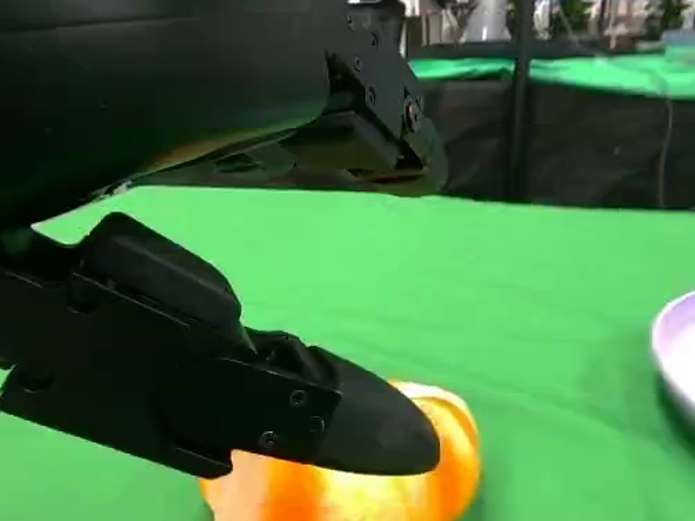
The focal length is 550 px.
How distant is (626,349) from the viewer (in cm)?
29.6

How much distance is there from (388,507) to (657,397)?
6.49 inches

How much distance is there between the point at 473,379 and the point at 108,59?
0.25 meters

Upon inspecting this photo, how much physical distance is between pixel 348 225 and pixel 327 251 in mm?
68

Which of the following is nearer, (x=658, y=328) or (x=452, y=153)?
(x=658, y=328)

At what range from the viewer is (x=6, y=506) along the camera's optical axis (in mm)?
212

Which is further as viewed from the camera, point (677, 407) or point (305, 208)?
point (305, 208)

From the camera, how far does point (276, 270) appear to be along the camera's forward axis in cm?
42.5

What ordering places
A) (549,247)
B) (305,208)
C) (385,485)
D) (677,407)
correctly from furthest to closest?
1. (305,208)
2. (549,247)
3. (677,407)
4. (385,485)

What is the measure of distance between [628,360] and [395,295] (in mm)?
147

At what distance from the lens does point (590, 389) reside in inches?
10.41

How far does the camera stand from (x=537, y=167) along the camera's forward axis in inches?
37.81

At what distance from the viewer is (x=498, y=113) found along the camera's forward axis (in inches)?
37.43

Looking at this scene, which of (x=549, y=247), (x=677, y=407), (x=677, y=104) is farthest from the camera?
(x=677, y=104)

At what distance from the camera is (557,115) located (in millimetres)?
926

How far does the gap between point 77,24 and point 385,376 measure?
9.69 inches

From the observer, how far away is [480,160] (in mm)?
983

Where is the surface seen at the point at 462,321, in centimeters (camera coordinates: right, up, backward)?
(7.0, -3.8, -33.4)

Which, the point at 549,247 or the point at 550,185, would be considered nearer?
the point at 549,247

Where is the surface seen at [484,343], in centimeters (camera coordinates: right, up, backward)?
(7.7, -4.7, -30.9)

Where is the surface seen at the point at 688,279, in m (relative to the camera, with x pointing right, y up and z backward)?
(0.234, -0.013, -0.373)

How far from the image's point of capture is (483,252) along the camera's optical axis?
1.425 ft

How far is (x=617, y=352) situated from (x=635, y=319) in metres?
0.04
